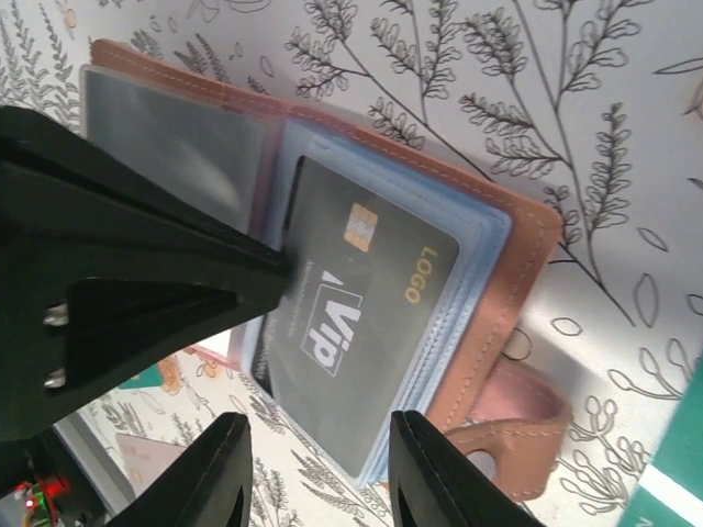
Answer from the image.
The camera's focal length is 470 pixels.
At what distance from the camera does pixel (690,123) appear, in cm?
about 9.1 cm

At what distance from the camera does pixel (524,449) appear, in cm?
about 11.1 cm

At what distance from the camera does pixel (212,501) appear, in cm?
about 6.6 cm

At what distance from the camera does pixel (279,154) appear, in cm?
about 13.6 cm

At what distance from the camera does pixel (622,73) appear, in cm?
about 9.5 cm

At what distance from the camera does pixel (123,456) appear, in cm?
about 28.1 cm

